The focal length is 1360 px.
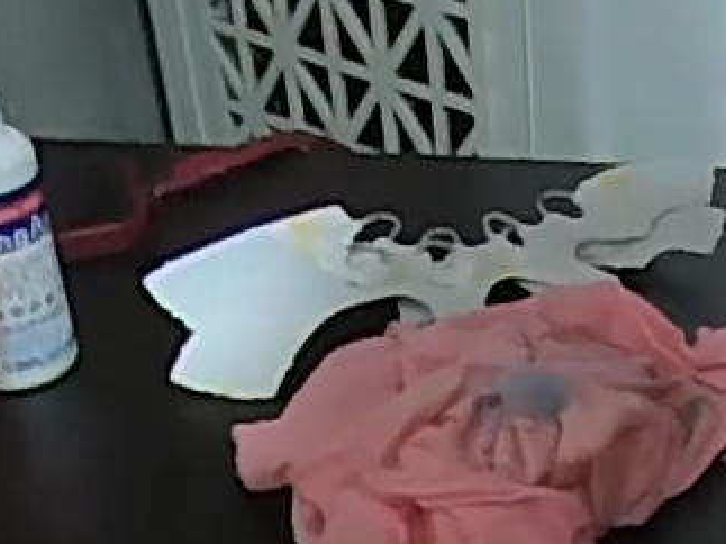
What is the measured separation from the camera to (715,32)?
0.81 metres

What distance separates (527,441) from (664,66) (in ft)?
1.57

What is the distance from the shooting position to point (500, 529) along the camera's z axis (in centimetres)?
38.6

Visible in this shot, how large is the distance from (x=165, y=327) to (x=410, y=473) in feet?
0.57

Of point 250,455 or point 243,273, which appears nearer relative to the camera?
point 250,455

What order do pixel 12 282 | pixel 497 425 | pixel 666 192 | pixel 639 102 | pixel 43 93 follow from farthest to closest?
pixel 43 93 → pixel 639 102 → pixel 666 192 → pixel 12 282 → pixel 497 425

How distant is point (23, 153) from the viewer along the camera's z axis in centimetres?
50.3

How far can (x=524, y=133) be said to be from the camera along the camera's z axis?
2.899 ft

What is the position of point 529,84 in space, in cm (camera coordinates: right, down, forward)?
(10.3, -11.7, 84.2)

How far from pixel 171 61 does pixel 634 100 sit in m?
0.39

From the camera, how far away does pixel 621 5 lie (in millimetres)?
749

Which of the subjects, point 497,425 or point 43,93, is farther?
point 43,93

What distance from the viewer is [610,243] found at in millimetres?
565

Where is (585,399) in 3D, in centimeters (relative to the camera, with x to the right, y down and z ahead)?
(7.0, 4.0, 42.5)

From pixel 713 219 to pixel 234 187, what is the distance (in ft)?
0.77

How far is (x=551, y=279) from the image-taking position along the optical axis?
21.71 inches

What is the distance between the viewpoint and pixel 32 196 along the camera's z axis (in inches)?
19.77

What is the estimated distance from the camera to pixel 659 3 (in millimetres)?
756

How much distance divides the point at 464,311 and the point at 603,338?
0.185ft

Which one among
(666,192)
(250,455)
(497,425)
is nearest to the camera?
(497,425)

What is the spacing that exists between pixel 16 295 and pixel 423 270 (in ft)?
0.50

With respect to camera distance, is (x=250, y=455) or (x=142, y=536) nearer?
(x=250, y=455)

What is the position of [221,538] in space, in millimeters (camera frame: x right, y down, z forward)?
(-55, 105, 554)
